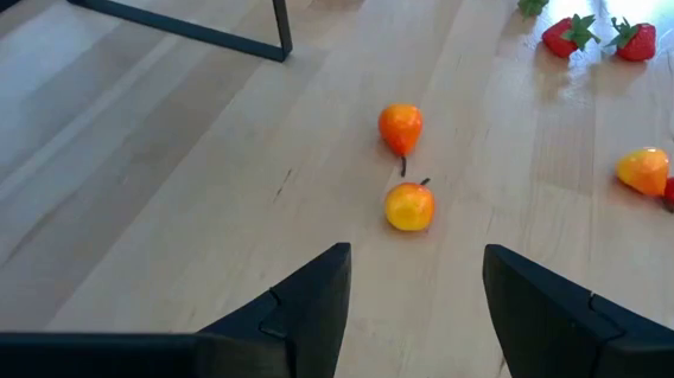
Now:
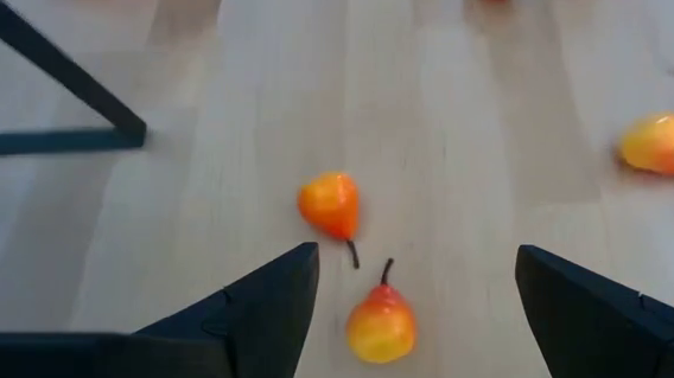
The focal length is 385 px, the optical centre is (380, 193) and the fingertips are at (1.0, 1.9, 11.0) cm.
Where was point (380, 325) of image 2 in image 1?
[410, 196]
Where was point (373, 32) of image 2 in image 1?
[464, 48]
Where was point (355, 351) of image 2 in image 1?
[387, 211]
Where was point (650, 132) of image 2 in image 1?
[640, 156]
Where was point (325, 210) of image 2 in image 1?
[398, 126]
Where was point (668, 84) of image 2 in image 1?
[669, 146]
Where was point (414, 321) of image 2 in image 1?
[434, 206]
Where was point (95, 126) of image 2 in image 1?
[257, 40]
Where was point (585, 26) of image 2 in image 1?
[618, 92]
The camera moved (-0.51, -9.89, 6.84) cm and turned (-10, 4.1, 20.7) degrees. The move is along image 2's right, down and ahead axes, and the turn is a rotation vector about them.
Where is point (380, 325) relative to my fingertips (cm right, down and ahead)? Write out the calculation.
In image 1: (410, 196)
Lens distortion: small
Corrected for the turn = (410, 196) rotated by (10, -4.1, -20.7) degrees = (370, 124)
Disparity in y = 124 − 325 = -201 px
Pixels from centre = 124 − 193 = -69 px
Depth = (focal length × move down − pixels from centre × move ahead) ÷ disparity = (385 × (-9.89) − (-69) × 6.84) ÷ (-201) = (-3807.65 − (-471.96)) ÷ (-201) = -3335.69 ÷ (-201) = 16.6 cm
Right of the camera = (x − centre x) × depth ÷ focal length = (380 − 380) × 16.6 ÷ 385 = 0.0 cm
Down from the camera = (y − centre y) × depth ÷ focal length = (325 − 193) × 16.6 ÷ 385 = 5.7 cm
Offset = (right, down, depth) − fingertips = (0.0, 5.7, 16.6) − (1.0, 1.9, 11.0) = (-1.0, 3.8, 5.6) cm
Would closing now pinch that exact spot? no
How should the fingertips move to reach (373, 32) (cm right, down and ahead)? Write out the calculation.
In image 1: (464, 48)
Lens distortion: small
Corrected for the turn = (464, 48) rotated by (10, -4.1, -20.7) degrees = (369, -50)
Disparity in y = -50 − 32 = -82 px
Pixels from centre = -50 − 193 = -243 px
Depth = (focal length × move down − pixels from centre × move ahead) ÷ disparity = (385 × (-9.89) − (-243) × 6.84) ÷ (-82) = (-3807.65 − (-1662.12)) ÷ (-82) = -2145.53 ÷ (-82) = 26.2 cm
Right of the camera = (x − centre x) × depth ÷ focal length = (373 − 380) × 26.2 ÷ 385 = -0.5 cm
Down from the camera = (y − centre y) × depth ÷ focal length = (32 − 193) × 26.2 ÷ 385 = -11.0 cm
Offset = (right, down, depth) − fingertips = (-0.5, -11.0, 26.2) − (1.0, 1.9, 11.0) = (-1.5, -12.9, 15.2) cm
Would closing now pinch that exact spot? no
